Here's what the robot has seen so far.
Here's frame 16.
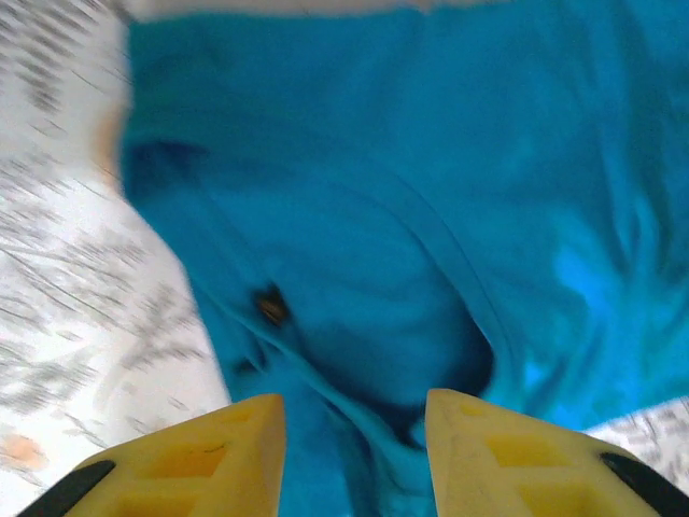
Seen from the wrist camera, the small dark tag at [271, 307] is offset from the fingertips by 3.5 cm left.
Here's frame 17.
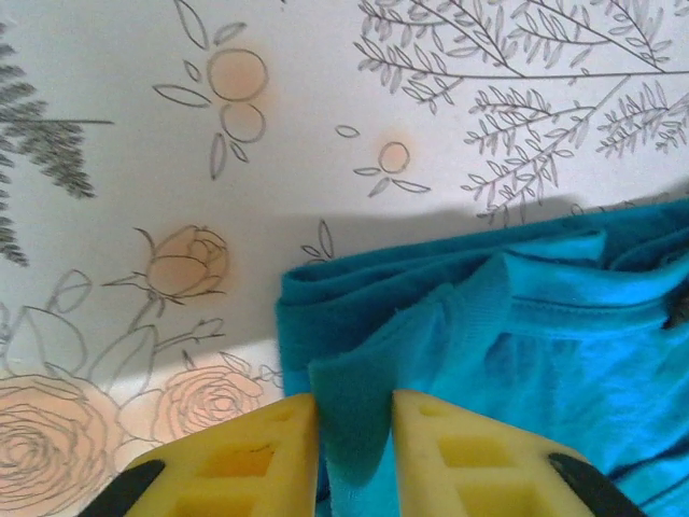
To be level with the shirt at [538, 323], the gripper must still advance 3.3 cm.
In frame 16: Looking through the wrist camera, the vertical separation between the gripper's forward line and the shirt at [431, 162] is 2.9 cm up.
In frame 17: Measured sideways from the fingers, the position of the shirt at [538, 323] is 5.4 cm right.
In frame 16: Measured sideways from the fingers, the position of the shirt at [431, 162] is 3.4 cm right.
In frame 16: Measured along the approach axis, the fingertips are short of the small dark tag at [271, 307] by 8.4 cm.
